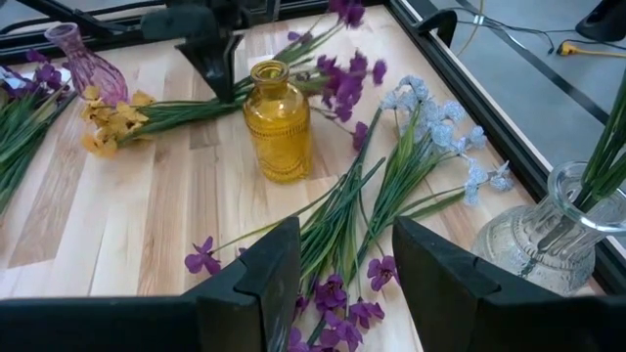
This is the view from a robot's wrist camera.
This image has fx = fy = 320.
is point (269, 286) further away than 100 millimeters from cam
No.
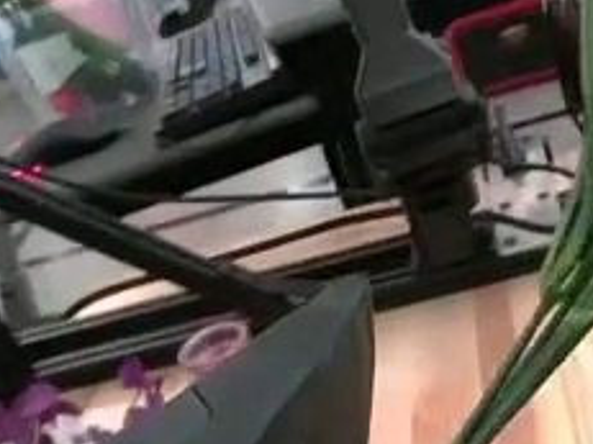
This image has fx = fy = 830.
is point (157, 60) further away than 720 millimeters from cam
Yes.
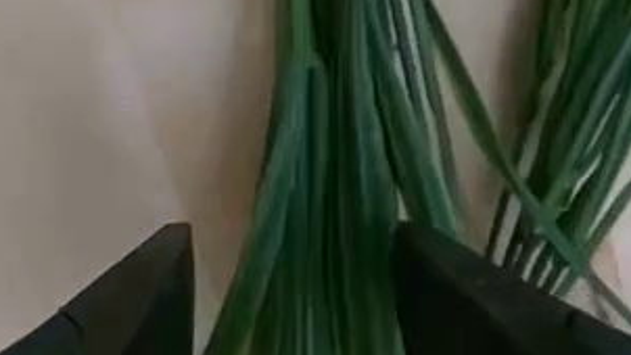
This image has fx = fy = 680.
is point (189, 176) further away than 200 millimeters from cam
No.
